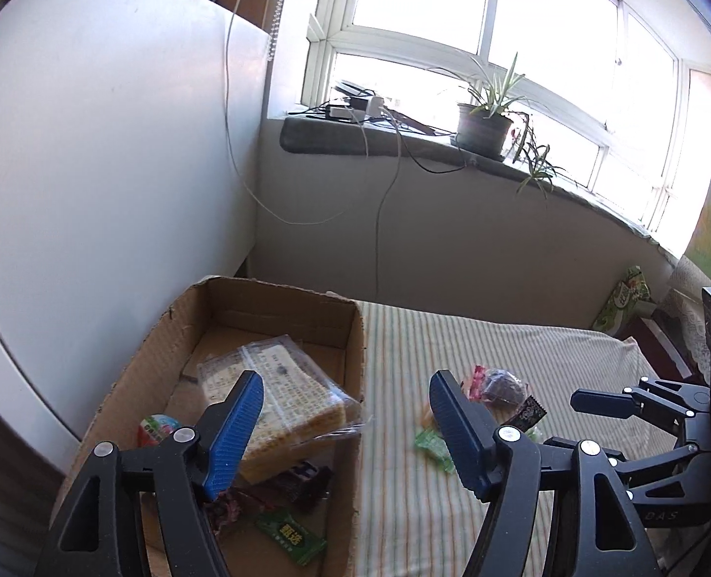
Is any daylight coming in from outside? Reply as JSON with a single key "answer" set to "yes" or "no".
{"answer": "yes"}
Find the distance between the white wall panel at (109, 144) and the camera. I need it in inches. Return JSON.
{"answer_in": 6.8}
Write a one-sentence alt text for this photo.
Black robot grippers reach over an open box and a cloth-covered surface holding small wrapped packets, with a window behind.
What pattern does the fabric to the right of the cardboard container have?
Thin stripes
what is distance between the spot at (572, 331) and the green candy at (432, 445)
I need it in inches. Return JSON.
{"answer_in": 14.1}
